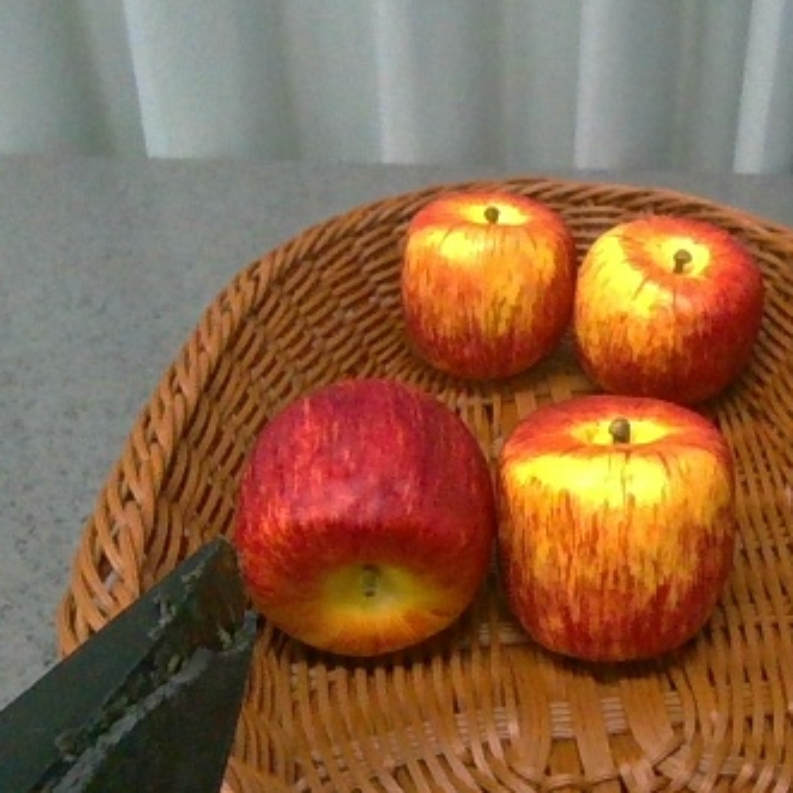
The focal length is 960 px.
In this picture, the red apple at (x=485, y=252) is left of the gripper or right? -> Hmm, left.
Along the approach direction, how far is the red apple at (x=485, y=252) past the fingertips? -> Still 25.1 cm.
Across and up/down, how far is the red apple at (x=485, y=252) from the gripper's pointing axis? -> You'd move 2.9 cm left and 7.8 cm down.
